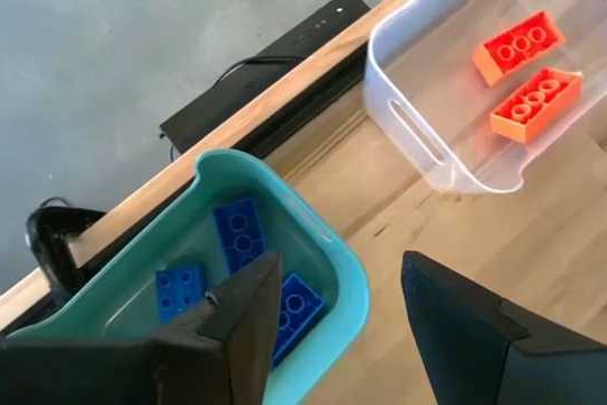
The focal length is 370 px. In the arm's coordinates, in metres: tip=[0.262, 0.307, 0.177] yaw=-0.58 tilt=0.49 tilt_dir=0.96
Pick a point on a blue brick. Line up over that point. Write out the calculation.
Blue brick: at (179, 280)
Going straight down, the gripper lands at: (324, 263)
Gap right in the picture ≈ -0.109 m
Gap up in the picture ≈ -0.013 m
Picture right, in the arm's axes = (cos(yaw), sin(yaw)) = (cos(-0.58), sin(-0.58)) = (0.836, -0.548)
Picture up, in the arm's axes = (-sin(yaw), cos(yaw)) = (0.548, 0.836)
Move = gap right × picture right + gap up × picture up = -0.109 × (0.836, -0.548) + (-0.013) × (0.548, 0.836) = (-0.098, 0.049) m
Goal = tip + move = (0.262, 0.307) + (-0.098, 0.049) = (0.164, 0.356) m
Length of the move = √((-0.098)² + 0.049²) = 0.110 m
Lined up before moving (within 0.02 m)? 0.110 ≥ 0.02, so no
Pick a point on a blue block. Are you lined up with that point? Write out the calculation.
Blue block: at (236, 215)
Going straight down, the gripper lands at: (324, 263)
Gap right in the picture ≈ -0.068 m
Gap up in the picture ≈ 0.036 m
Picture right, in the arm's axes = (cos(yaw), sin(yaw)) = (cos(-0.58), sin(-0.58)) = (0.836, -0.548)
Picture up, in the arm's axes = (-sin(yaw), cos(yaw)) = (0.548, 0.836)
Move = gap right × picture right + gap up × picture up = -0.068 × (0.836, -0.548) + 0.036 × (0.548, 0.836) = (-0.037, 0.067) m
Goal = tip + move = (0.262, 0.307) + (-0.037, 0.067) = (0.225, 0.374) m
Length of the move = √((-0.037)² + 0.067²) = 0.077 m
Lined up (within 0.02 m)? 0.077 ≥ 0.02, so no
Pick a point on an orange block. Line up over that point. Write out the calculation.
Orange block: at (545, 96)
Going straight down, the gripper lands at: (324, 263)
Gap right in the picture ≈ 0.176 m
Gap up in the picture ≈ 0.132 m
Picture right, in the arm's axes = (cos(yaw), sin(yaw)) = (cos(-0.58), sin(-0.58)) = (0.836, -0.548)
Picture up, in the arm's axes = (-sin(yaw), cos(yaw)) = (0.548, 0.836)
Move = gap right × picture right + gap up × picture up = 0.176 × (0.836, -0.548) + 0.132 × (0.548, 0.836) = (0.219, 0.014) m
Goal = tip + move = (0.262, 0.307) + (0.219, 0.014) = (0.481, 0.321) m
Length of the move = √(0.219² + 0.014²) = 0.219 m
Lined up before moving (within 0.02 m)? 0.219 ≥ 0.02, so no
